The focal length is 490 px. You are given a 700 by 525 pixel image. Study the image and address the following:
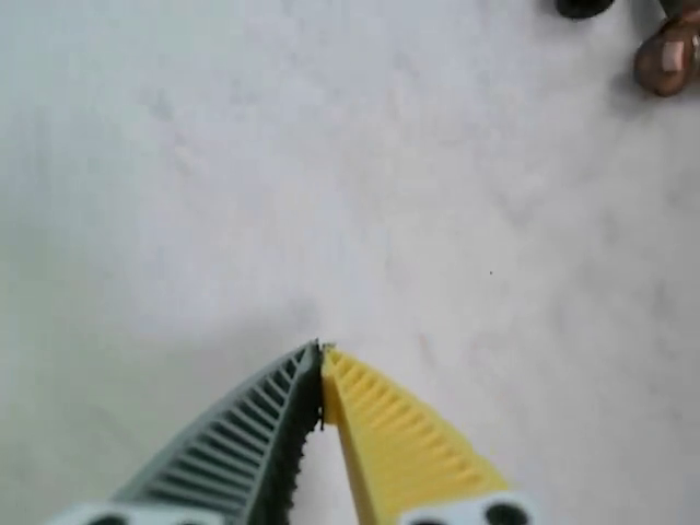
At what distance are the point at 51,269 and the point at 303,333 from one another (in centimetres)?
8.5

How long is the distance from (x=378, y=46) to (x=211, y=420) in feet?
0.449

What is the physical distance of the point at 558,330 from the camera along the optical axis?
14.5 cm

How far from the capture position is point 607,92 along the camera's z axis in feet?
0.541

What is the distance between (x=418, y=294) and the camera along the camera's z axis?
0.150 metres

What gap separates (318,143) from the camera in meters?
0.165

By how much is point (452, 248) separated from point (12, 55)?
17.8 centimetres

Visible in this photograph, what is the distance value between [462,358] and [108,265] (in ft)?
0.376

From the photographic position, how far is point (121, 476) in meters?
0.143

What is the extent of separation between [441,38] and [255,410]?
141 millimetres

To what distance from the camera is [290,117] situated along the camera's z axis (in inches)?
6.63

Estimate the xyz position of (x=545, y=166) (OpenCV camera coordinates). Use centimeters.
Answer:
(6.2, -3.1, 15.9)

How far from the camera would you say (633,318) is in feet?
0.476

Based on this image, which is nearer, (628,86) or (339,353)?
(339,353)

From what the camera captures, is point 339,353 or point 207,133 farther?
point 207,133

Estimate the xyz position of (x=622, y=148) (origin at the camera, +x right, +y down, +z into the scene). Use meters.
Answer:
(0.087, -0.037, 0.159)

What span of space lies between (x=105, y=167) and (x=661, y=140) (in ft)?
0.601

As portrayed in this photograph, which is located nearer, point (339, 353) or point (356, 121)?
point (339, 353)

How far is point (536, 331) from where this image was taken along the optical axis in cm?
14.6

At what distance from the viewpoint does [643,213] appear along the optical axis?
6.02 inches

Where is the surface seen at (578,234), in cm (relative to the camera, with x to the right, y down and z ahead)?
(7.0, -0.9, 15.2)
